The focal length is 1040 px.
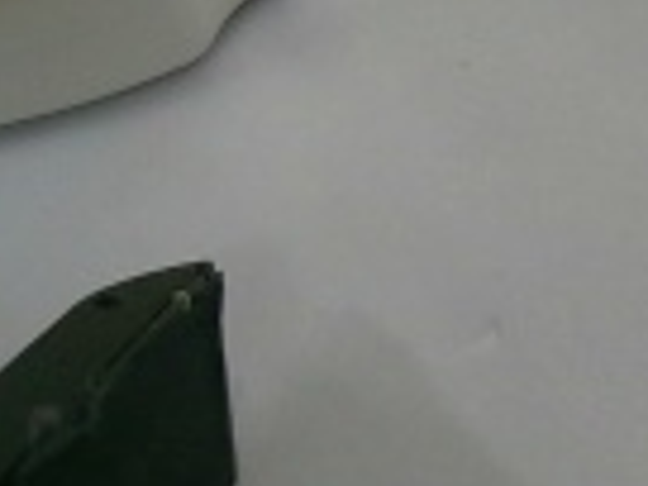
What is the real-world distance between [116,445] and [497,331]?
0.05 meters

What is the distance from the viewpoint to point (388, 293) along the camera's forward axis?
11.3 centimetres

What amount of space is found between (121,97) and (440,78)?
3.9cm

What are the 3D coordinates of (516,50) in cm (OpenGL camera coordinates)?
(2.4, 2.4, -12.6)

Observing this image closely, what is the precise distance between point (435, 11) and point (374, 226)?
32 millimetres

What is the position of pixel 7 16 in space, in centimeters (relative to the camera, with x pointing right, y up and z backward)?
(-3.5, 2.6, -12.9)

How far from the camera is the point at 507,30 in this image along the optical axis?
0.418 feet

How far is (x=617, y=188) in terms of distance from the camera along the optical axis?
0.11 metres

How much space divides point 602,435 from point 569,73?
4.6 cm

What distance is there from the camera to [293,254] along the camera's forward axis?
0.12 m

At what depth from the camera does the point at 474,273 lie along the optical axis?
0.366 feet

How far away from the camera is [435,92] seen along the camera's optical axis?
4.91 inches

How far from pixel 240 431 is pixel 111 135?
4.2cm

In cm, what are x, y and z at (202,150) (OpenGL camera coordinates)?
(-1.3, 1.1, -12.7)

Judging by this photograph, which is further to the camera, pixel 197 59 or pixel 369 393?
pixel 197 59

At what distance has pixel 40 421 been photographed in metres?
0.07

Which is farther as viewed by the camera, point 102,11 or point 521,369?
point 102,11

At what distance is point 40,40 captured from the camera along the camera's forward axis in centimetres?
13.0

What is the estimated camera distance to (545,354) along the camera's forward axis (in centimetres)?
10.5

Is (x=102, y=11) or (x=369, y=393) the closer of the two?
(x=369, y=393)

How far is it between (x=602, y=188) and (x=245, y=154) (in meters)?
0.04
